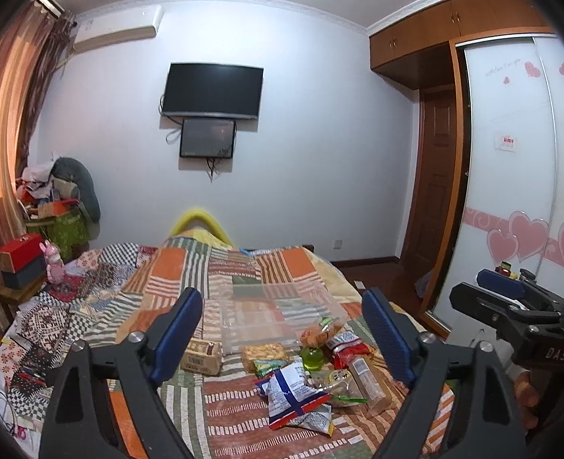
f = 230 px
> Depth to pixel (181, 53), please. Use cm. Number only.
126.2
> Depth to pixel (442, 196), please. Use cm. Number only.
176.7
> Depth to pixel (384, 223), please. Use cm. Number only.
227.4
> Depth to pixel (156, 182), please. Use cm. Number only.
152.1
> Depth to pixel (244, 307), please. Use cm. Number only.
56.3
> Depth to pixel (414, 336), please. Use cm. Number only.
7.8
